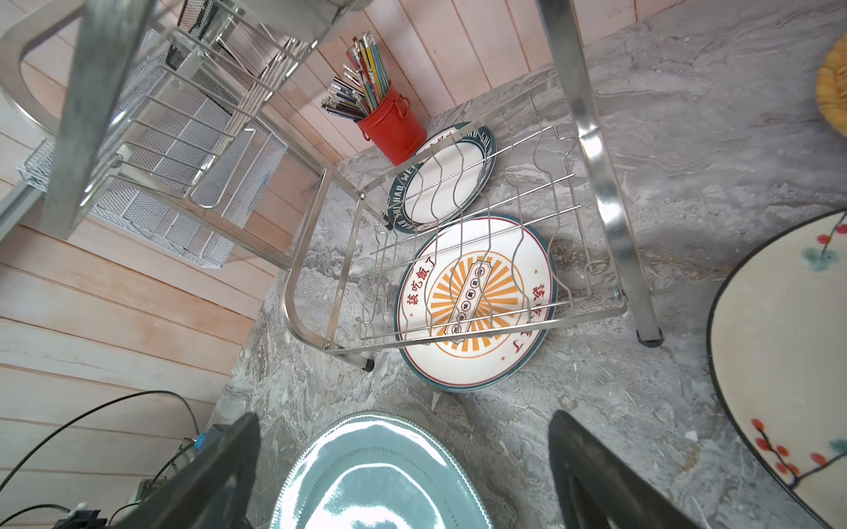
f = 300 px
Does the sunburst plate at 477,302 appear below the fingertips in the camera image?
No
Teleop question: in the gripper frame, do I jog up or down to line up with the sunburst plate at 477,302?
Down
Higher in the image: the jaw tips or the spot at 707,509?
The jaw tips
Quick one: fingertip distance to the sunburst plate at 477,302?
Around 0.261 metres
